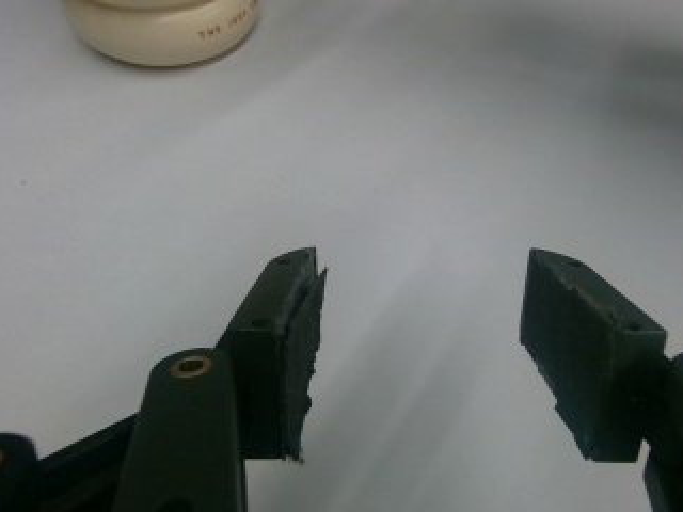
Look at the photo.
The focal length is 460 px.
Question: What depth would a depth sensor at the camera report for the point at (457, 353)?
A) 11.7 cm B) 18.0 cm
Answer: B

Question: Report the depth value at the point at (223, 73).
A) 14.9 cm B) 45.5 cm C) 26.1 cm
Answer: C

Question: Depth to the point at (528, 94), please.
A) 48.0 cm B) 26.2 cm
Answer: B

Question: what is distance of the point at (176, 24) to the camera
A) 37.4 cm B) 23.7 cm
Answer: B

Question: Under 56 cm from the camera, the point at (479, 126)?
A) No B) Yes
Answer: B

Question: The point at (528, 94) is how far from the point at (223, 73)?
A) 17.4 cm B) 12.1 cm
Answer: A

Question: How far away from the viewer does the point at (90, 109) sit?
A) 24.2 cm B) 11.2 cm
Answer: A

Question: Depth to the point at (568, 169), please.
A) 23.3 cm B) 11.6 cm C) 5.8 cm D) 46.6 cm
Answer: A

